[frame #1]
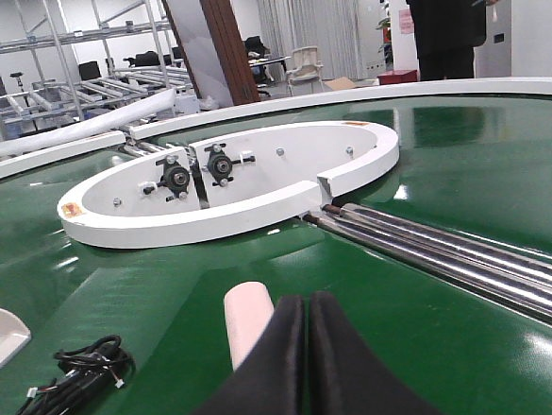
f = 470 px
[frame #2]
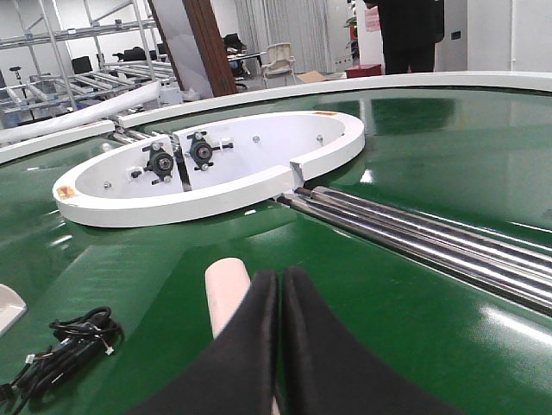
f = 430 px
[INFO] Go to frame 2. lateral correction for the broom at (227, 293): left
